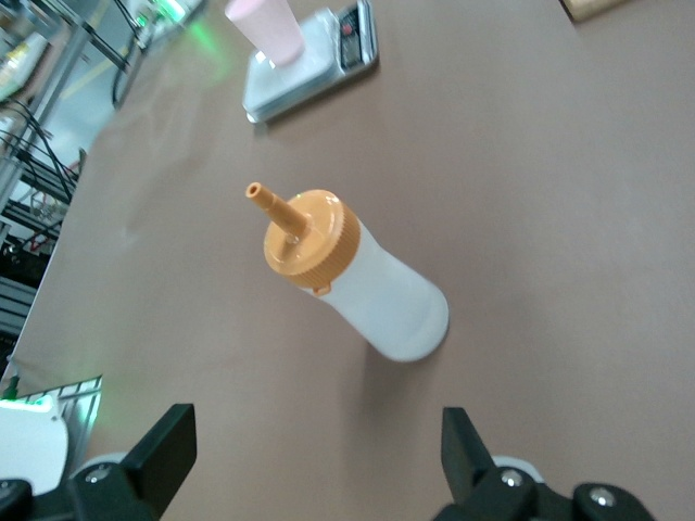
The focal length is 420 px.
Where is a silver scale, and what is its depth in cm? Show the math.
Pixel: (341, 49)
Endpoints: (246, 89), (374, 25)
Apparent size = √((374 − 246)² + (89 − 25)²) = 143 px
Physical size ≈ 19.7 cm
Distance from the camera = focal length × physical size / apparent size = 420 × 19.7 / 143 = 57.9 cm
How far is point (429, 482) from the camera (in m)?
0.284
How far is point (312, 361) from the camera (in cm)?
37.8
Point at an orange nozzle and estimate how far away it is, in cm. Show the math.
Pixel: (293, 221)
Endpoints: (246, 188), (304, 230)
Apparent size = √((304 − 246)² + (230 − 188)²) = 72 px
Physical size ≈ 3.7 cm
Distance from the camera = focal length × physical size / apparent size = 420 × 3.7 / 72 = 21.6 cm
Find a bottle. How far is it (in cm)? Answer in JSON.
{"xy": [319, 246], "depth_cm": 21.3}
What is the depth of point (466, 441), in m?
0.123
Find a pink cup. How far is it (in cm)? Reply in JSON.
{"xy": [266, 22], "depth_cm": 51.9}
